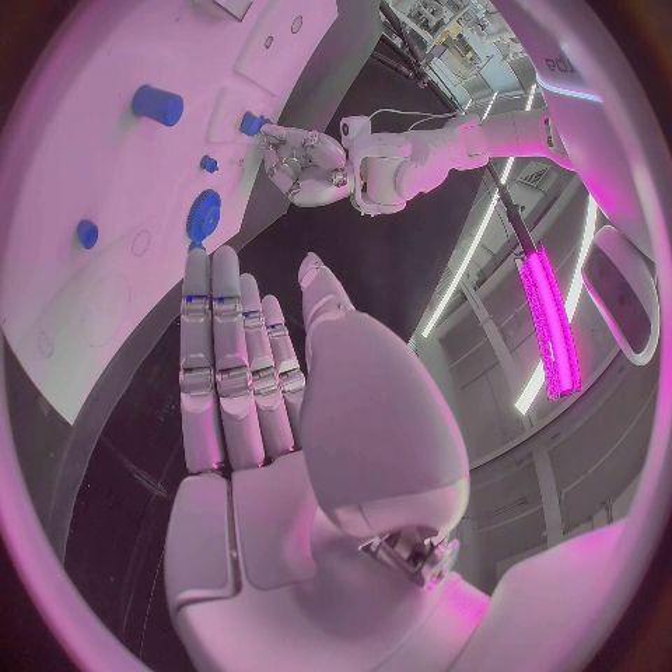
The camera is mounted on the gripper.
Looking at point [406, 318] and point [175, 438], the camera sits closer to point [175, 438].
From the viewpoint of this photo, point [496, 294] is 2.26 meters away.
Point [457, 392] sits 2.47 meters from the camera.
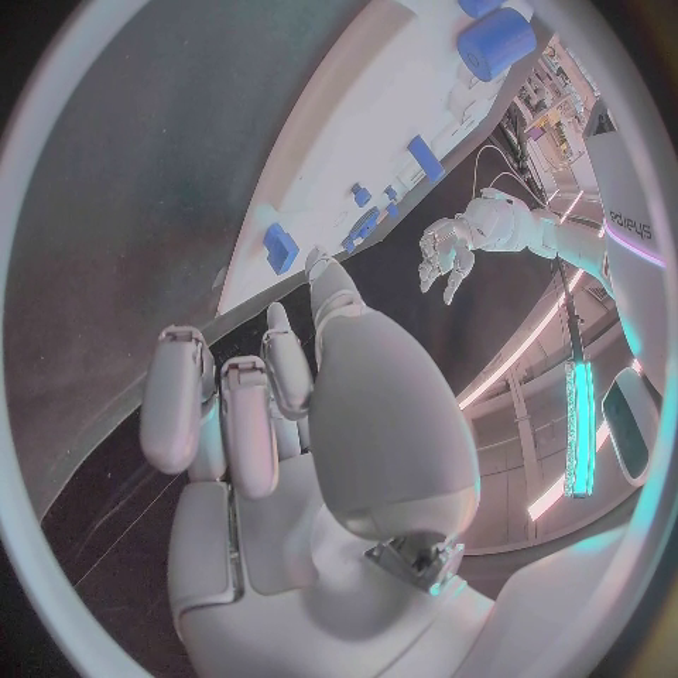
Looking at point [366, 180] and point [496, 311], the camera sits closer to point [366, 180].
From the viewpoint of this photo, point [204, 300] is 0.13 meters away.
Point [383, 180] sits 0.17 meters from the camera.
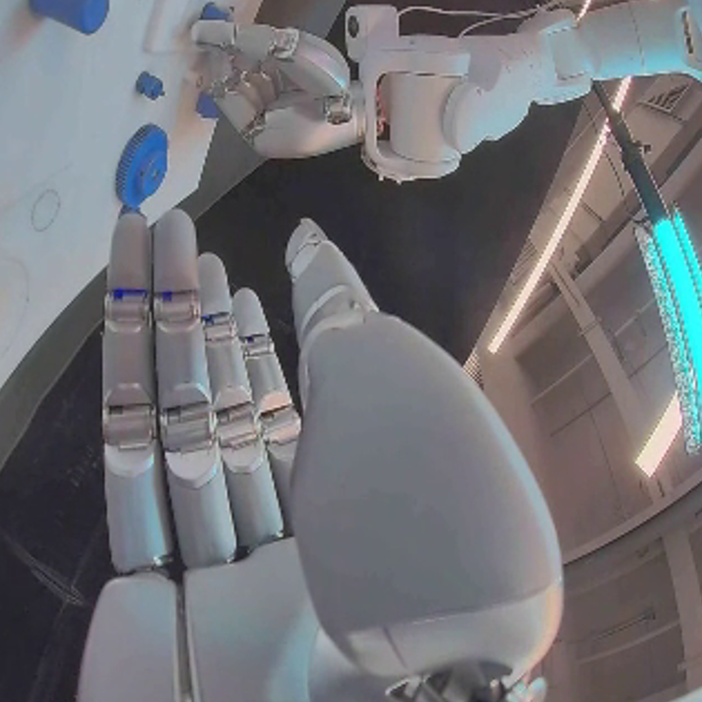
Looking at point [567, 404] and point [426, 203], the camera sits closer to point [426, 203].
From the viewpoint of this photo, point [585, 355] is 2.31 meters away.
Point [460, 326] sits 1.38 meters from the camera.
